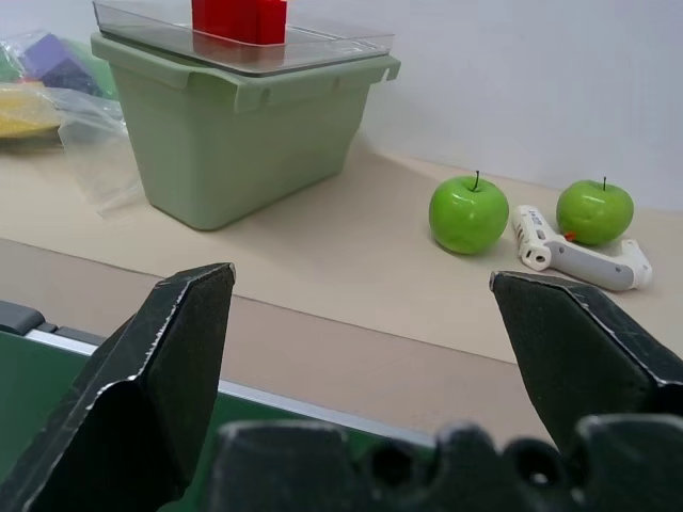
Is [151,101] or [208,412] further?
[151,101]

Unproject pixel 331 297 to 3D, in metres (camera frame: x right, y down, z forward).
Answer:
(-0.004, 0.033, 0.335)

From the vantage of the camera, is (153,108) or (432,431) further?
(153,108)

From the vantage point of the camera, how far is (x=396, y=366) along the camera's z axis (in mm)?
286

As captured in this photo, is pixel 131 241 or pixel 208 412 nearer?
pixel 208 412

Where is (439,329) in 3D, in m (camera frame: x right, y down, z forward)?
(0.079, 0.056, 0.322)

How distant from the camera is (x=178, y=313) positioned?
0.069 m

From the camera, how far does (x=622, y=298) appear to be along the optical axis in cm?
38.7

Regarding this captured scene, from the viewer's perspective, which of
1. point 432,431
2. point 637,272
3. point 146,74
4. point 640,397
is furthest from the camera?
point 637,272

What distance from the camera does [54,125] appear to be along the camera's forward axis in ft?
1.493

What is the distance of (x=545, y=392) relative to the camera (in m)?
0.082

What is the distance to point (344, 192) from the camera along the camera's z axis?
488mm

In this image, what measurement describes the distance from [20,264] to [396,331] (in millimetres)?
287

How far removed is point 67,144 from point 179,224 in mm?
202

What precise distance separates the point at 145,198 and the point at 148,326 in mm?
391

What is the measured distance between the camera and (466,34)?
515mm

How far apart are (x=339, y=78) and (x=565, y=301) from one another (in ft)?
1.145

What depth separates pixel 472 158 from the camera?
0.584 metres

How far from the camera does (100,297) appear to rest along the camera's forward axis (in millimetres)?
299

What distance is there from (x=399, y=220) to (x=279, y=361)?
0.231m

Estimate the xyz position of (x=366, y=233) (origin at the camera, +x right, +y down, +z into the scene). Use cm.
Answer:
(3.0, -2.2, 42.2)

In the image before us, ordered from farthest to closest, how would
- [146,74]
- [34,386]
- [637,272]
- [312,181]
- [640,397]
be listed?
[312,181] → [637,272] → [146,74] → [34,386] → [640,397]

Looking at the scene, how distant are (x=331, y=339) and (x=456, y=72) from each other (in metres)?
0.410
